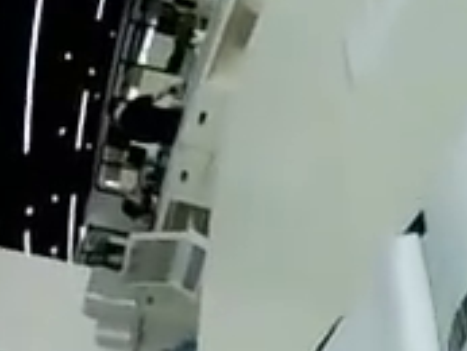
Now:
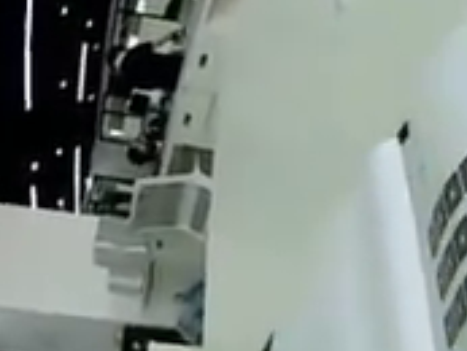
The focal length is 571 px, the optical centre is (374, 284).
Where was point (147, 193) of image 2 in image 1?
[140, 247]
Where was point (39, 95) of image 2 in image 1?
[37, 140]
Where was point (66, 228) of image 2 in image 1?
[57, 275]
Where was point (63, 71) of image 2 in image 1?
[63, 117]
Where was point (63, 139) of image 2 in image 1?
[59, 186]
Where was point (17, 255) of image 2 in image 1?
[8, 299]
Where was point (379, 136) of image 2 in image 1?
[392, 224]
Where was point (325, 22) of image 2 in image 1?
[330, 94]
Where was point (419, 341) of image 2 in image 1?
out of view
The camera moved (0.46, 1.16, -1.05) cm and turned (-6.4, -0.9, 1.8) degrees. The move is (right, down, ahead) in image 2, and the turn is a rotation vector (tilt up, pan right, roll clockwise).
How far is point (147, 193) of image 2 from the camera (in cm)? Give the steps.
Match in image 1: (140, 247)
Lens distortion: too large to triangulate
Estimated depth: about 300.9 cm
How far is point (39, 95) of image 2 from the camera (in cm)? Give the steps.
Match in image 1: (37, 140)
Lens distortion: too large to triangulate
Estimated depth: about 465.9 cm
